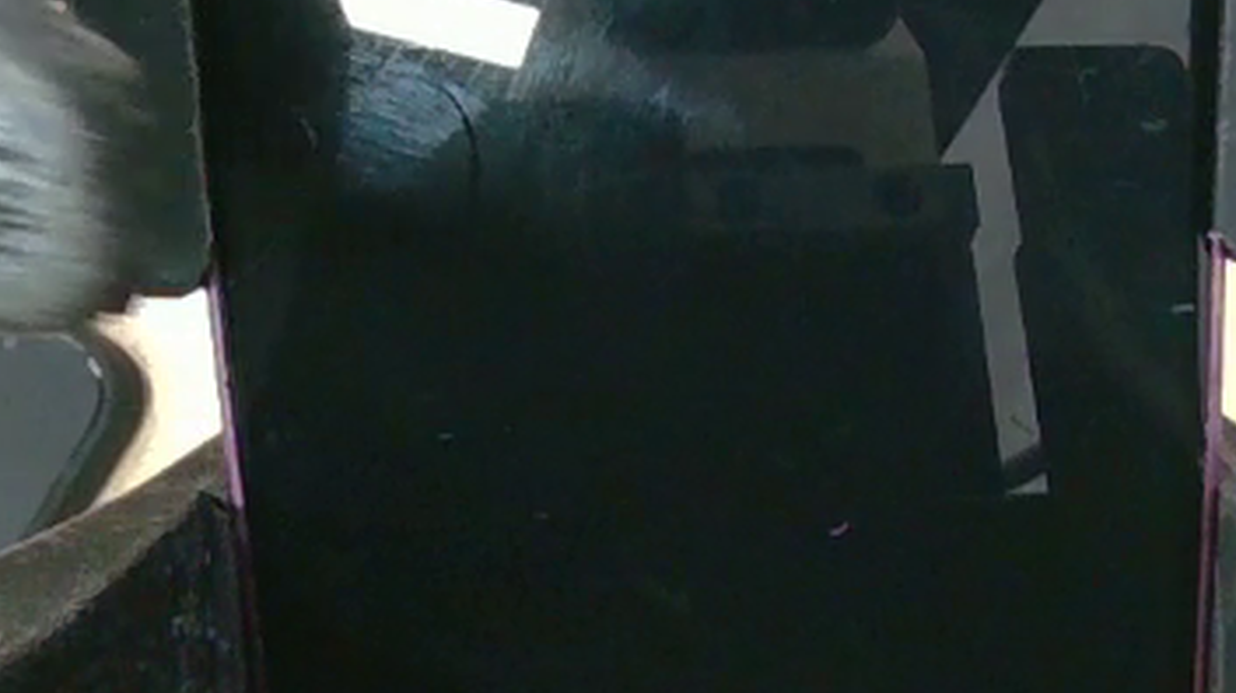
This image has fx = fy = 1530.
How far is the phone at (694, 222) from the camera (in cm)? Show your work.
Physical size: about 6.5 cm
Edges: (225, 222), (1195, 222)
Size in pixels = 1195 - 225 = 970 px
Depth = focal length * physical size / size in pixels = 1530 * 6.5 / 970 = 10.3 cm
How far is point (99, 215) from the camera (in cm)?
7.7
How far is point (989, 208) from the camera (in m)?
0.103
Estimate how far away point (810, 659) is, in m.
0.110
